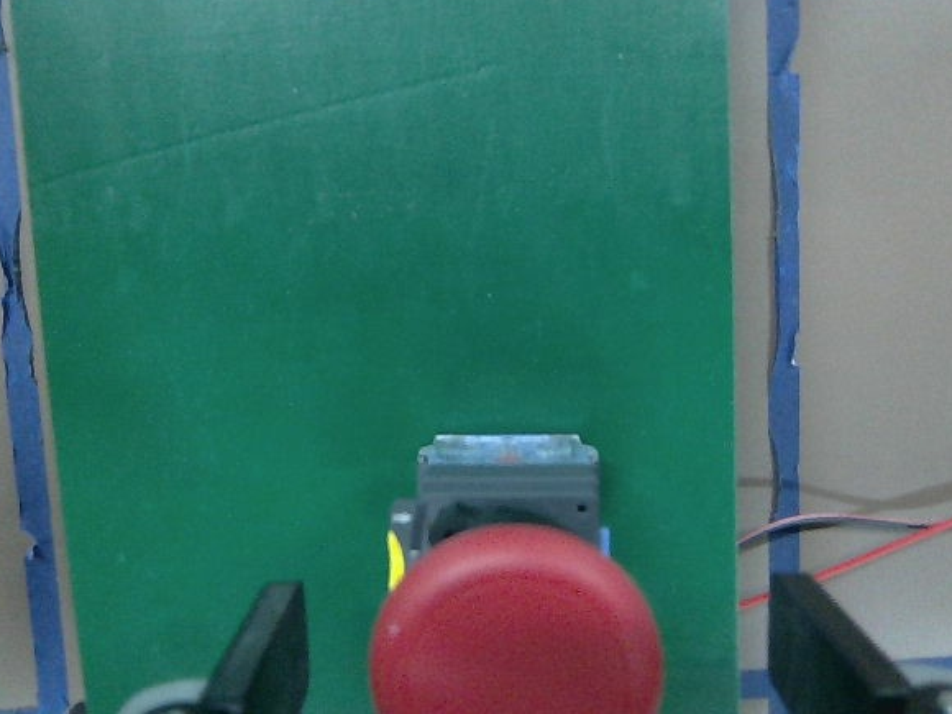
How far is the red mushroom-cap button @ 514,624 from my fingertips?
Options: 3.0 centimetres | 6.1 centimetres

3.0 centimetres

